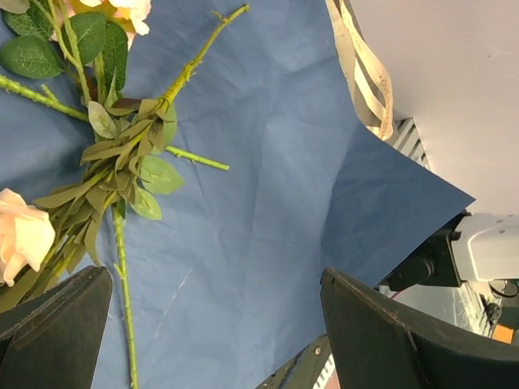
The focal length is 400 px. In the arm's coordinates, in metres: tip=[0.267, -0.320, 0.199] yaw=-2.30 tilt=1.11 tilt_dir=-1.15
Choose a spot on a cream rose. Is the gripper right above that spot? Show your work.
Cream rose: at (12, 234)
Going straight down, the gripper lands at: (56, 264)
Error right in the image ≈ -0.049 m
Error up in the image ≈ 0.017 m
Image right, in the arm's axes = (cos(yaw), sin(yaw)) = (cos(-2.30), sin(-2.30)) = (-0.666, -0.746)
Image up, in the arm's axes = (-sin(yaw), cos(yaw)) = (0.746, -0.666)
Move = error right × image right + error up × image up = -0.049 × (-0.666, -0.746) + 0.017 × (0.746, -0.666) = (0.045, 0.025) m
Target = tip + move = (0.267, -0.320) + (0.045, 0.025) = (0.312, -0.295) m
Length of the move = √(0.045² + 0.025²) = 0.051 m
Lined up (within 0.02 m)? 0.051 ≥ 0.02, so no
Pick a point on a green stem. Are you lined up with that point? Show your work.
Green stem: at (117, 217)
Going straight down, the gripper lands at: (56, 264)
Error right in the image ≈ 0.038 m
Error up in the image ≈ 0.035 m
Image right, in the arm's axes = (cos(yaw), sin(yaw)) = (cos(-2.30), sin(-2.30)) = (-0.666, -0.746)
Image up, in the arm's axes = (-sin(yaw), cos(yaw)) = (0.746, -0.666)
Move = error right × image right + error up × image up = 0.038 × (-0.666, -0.746) + 0.035 × (0.746, -0.666) = (0.001, -0.052) m
Target = tip + move = (0.267, -0.320) + (0.001, -0.052) = (0.268, -0.372) m
Length of the move = √(0.001² + (-0.052)²) = 0.052 m
Lined up (within 0.02 m)? 0.052 ≥ 0.02, so no
